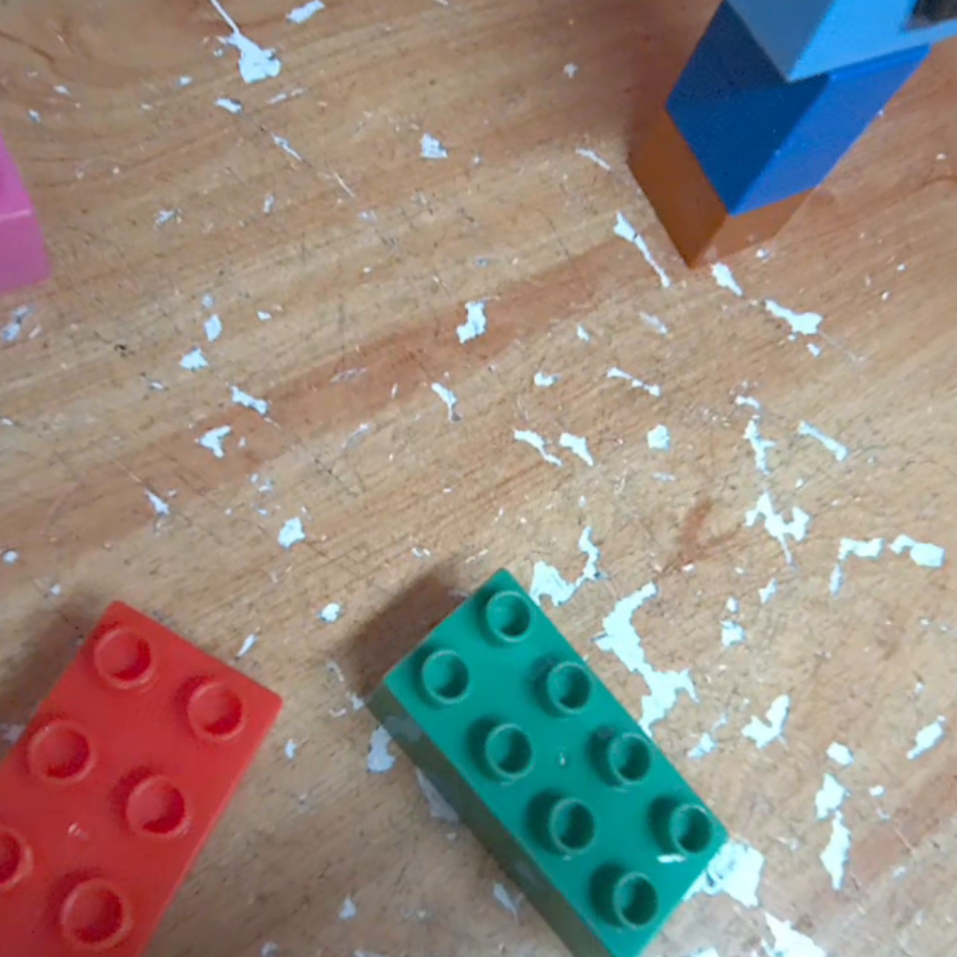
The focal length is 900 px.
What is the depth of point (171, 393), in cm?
17.9
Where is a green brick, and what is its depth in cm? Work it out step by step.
Pixel: (493, 705)
Edge pixels: (431, 632), (670, 914)
Span in the image = √((670 - 431)² + (914 - 632)²) = 370 px
Actual span ≈ 6.2 cm
Distance from the camera = focal length × actual span / span in the image = 900 × 6.2 / 370 = 15.1 cm
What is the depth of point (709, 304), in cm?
22.8
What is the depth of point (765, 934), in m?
0.18
